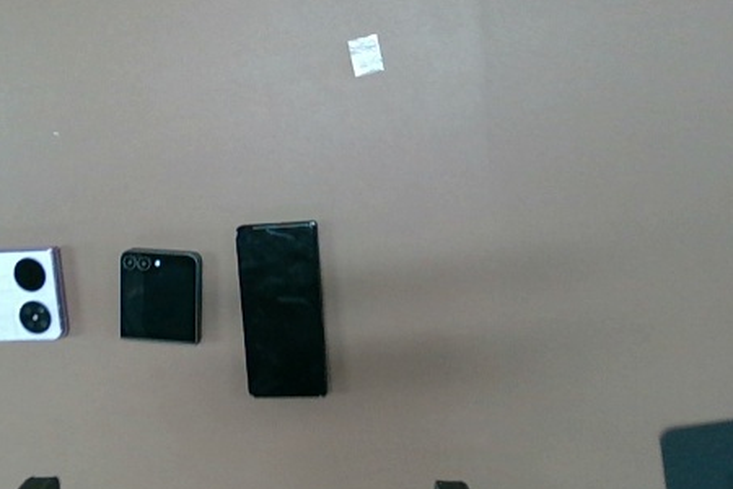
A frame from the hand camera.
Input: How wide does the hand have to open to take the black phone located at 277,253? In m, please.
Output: 0.071
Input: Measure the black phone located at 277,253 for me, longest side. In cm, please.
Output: 15.4
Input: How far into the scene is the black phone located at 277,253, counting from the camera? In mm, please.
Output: 547
